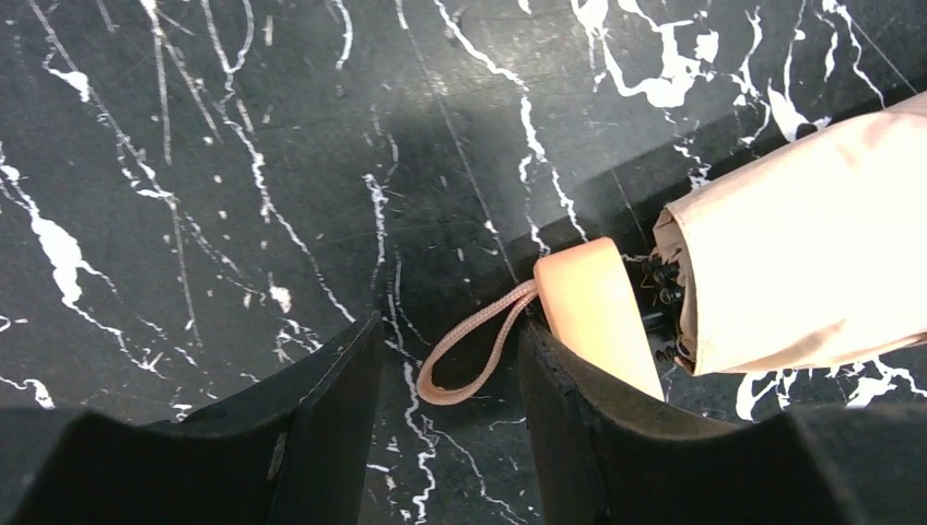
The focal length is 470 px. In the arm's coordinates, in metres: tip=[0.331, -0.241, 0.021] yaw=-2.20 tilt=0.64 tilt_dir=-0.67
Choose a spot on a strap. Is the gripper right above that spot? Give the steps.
Strap: pixel (438, 396)
Where the gripper would land: (447, 319)
Error right in the image: about -0.003 m
Error up in the image: about -0.026 m
Image right, in the arm's axes = (cos(yaw), sin(yaw)) = (cos(-2.20), sin(-2.20)) = (-0.589, -0.808)
Image up, in the arm's axes = (-sin(yaw), cos(yaw)) = (0.808, -0.589)
Move = error right * image right + error up * image up = -0.003 * (-0.589, -0.808) + (-0.026) * (0.808, -0.589) = (-0.019, 0.018) m
Goal = tip + move = (0.331, -0.241) + (-0.019, 0.018) = (0.312, -0.223) m
Length of the move = sqrt((-0.019)^2 + 0.018^2) = 0.026 m
Lined up (within 0.02 m)? 0.026 >= 0.02, so no
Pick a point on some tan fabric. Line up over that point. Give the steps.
Tan fabric: pixel (793, 241)
Where the gripper would land: (447, 319)
Error right in the image: about 0.079 m
Error up in the image: about 0.033 m
Image right, in the arm's axes = (cos(yaw), sin(yaw)) = (cos(-2.20), sin(-2.20)) = (-0.589, -0.808)
Image up, in the arm's axes = (-sin(yaw), cos(yaw)) = (0.808, -0.589)
Move = error right * image right + error up * image up = 0.079 * (-0.589, -0.808) + 0.033 * (0.808, -0.589) = (-0.020, -0.083) m
Goal = tip + move = (0.331, -0.241) + (-0.020, -0.083) = (0.311, -0.324) m
Length of the move = sqrt((-0.020)^2 + (-0.083)^2) = 0.085 m
Lined up to begin with (within 0.02 m)? 0.085 >= 0.02, so no
